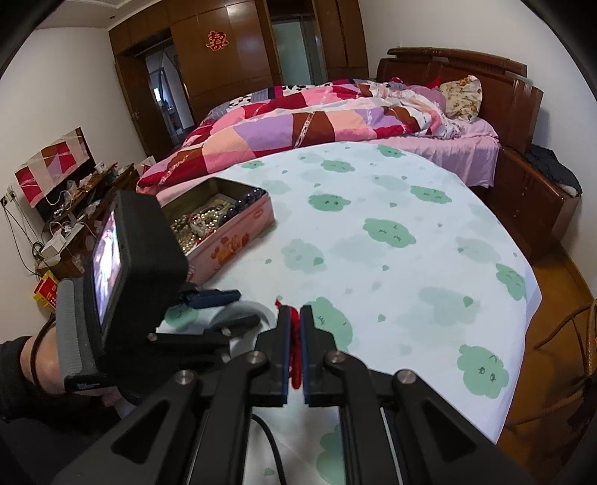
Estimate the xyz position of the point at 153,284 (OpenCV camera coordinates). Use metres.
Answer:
(-0.052, 0.011, 0.075)

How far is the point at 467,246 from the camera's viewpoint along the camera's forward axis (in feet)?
0.732

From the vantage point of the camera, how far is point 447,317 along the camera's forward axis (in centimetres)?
17.4

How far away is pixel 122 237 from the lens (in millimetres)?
82

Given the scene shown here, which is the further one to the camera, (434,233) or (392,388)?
(434,233)

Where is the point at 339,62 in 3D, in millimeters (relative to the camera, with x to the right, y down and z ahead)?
(678, -2717, 2317)

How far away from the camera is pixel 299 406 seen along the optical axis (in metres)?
0.150

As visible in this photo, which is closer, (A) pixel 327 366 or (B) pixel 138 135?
(A) pixel 327 366

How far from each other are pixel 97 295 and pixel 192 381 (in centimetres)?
7.5

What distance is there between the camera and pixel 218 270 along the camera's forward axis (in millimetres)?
275

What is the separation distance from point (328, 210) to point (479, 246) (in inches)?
8.66

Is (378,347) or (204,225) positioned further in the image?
(204,225)

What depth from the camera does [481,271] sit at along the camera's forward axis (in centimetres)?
19.2

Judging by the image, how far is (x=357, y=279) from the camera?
233 mm

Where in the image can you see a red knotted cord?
(296, 358)

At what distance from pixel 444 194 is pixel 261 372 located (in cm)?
36.8

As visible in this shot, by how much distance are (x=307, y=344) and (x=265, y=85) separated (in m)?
3.440

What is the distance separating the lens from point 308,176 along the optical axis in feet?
1.326
